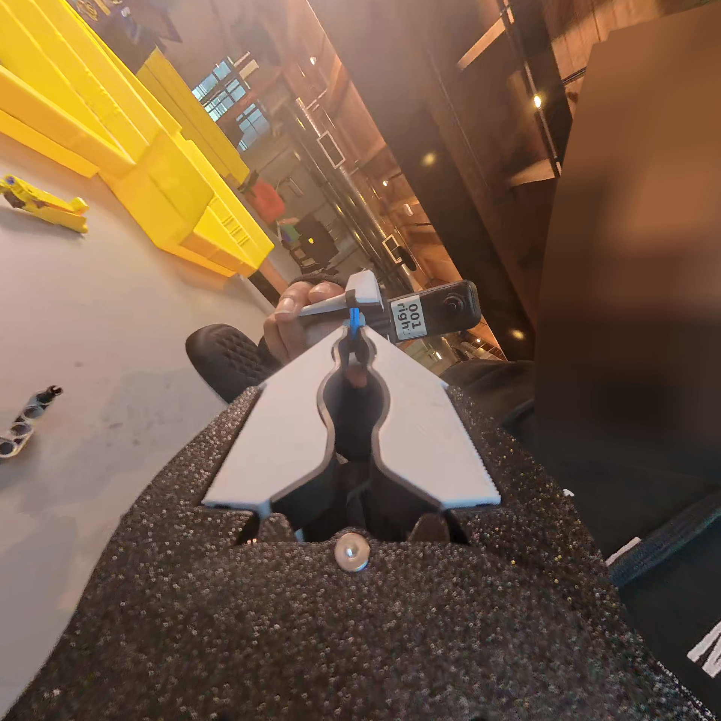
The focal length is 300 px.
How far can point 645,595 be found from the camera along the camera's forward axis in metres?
0.16

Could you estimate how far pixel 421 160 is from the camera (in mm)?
3682

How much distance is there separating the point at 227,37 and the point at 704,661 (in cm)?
591.9

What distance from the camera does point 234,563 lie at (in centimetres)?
5.0

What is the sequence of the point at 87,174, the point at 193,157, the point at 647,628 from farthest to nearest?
the point at 193,157, the point at 87,174, the point at 647,628

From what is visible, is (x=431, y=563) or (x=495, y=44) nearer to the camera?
(x=431, y=563)

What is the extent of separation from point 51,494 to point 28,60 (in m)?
0.49

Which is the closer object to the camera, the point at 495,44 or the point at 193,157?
the point at 193,157

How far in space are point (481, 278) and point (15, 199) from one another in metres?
4.79

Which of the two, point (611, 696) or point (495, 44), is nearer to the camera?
point (611, 696)

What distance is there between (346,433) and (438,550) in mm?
330

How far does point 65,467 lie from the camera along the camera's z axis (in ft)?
0.44

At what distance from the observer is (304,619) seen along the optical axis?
0.04m

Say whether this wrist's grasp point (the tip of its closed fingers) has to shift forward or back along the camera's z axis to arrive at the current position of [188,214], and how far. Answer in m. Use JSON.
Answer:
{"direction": "forward", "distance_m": 0.209}

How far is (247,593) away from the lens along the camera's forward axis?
0.154ft

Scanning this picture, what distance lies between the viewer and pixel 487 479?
0.225 feet

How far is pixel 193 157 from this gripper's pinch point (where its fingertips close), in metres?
0.63

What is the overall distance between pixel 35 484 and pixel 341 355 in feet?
0.44

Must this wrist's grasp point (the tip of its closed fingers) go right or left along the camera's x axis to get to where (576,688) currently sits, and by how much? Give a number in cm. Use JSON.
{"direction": "right", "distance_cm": 2.8}

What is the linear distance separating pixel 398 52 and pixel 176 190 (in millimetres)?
4096

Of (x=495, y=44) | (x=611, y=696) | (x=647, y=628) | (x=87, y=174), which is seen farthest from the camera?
(x=495, y=44)

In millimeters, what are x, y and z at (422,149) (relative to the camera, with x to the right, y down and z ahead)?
(735, -2513, 3599)

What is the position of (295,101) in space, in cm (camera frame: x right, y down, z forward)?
(-106.5, -423.3, 494.5)

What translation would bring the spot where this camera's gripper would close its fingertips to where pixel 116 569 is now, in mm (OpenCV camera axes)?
(-43, 51, -100)

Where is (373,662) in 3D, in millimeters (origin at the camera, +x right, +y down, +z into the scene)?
(2, 41, 41)

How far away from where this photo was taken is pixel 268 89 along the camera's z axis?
15.545ft

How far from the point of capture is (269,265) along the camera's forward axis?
2.267ft
